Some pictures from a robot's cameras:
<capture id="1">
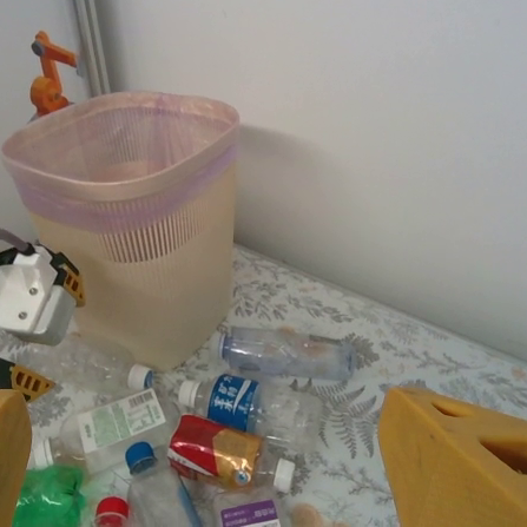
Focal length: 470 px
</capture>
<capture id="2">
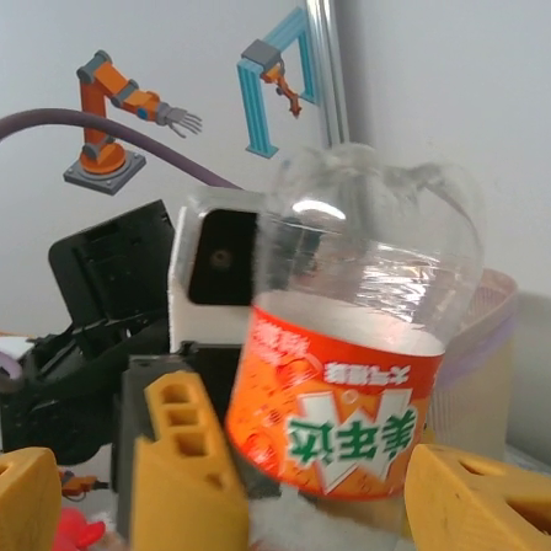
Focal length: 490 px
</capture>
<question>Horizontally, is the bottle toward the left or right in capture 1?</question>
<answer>left</answer>
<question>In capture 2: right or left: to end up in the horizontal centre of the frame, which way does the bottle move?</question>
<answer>left</answer>
